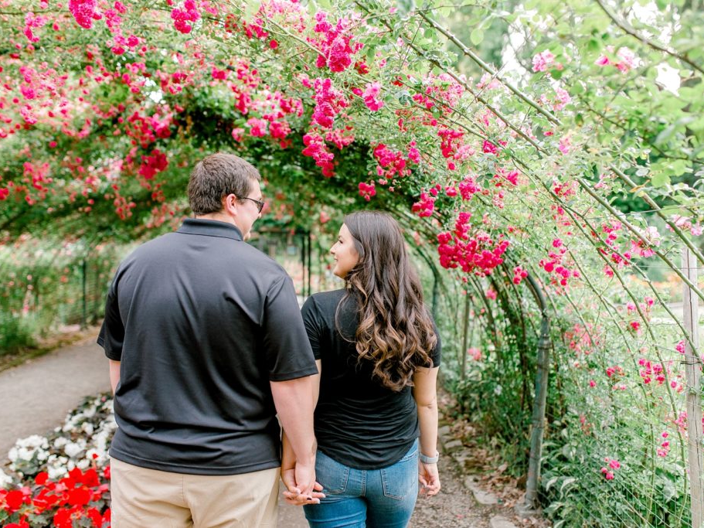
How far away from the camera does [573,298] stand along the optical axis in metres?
3.13

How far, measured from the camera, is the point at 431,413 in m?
1.78

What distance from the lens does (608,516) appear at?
2481 millimetres

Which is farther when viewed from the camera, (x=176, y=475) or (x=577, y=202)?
(x=577, y=202)

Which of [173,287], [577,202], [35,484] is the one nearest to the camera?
[173,287]

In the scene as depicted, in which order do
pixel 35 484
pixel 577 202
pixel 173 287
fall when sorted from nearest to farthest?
pixel 173 287
pixel 577 202
pixel 35 484

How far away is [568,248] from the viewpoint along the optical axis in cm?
281

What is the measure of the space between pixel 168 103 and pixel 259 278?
308 cm

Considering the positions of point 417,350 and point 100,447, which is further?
point 100,447

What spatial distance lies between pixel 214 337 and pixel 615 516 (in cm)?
217

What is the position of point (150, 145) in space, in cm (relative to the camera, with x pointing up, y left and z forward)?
(102, 173, 468)

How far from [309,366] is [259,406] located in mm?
179

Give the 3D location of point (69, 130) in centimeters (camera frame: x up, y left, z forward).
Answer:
(121, 255, 493)

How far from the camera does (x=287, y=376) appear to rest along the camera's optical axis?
4.79 ft

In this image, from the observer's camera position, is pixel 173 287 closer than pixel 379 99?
Yes

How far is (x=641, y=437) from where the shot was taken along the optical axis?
242cm

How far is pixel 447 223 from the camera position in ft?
10.0

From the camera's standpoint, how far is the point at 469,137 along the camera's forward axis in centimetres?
255

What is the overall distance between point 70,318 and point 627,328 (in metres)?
9.29

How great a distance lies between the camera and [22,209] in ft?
21.6

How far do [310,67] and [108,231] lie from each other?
24.2 ft

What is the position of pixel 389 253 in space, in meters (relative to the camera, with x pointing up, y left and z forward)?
(0.03, -0.11, 1.66)

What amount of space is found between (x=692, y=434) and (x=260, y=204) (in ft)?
5.91
